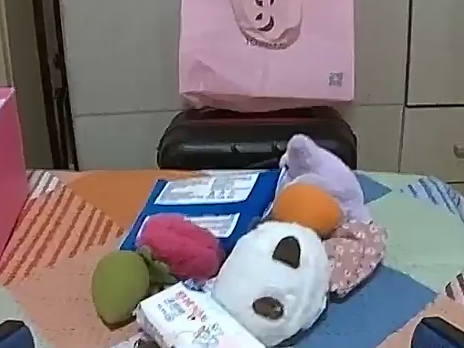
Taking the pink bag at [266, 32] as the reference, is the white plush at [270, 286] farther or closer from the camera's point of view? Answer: Closer
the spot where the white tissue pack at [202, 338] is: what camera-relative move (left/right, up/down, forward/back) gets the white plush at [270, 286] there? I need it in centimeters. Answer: Left 4 cm / down 3 cm / back 0 cm
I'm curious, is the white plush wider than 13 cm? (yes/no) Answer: No
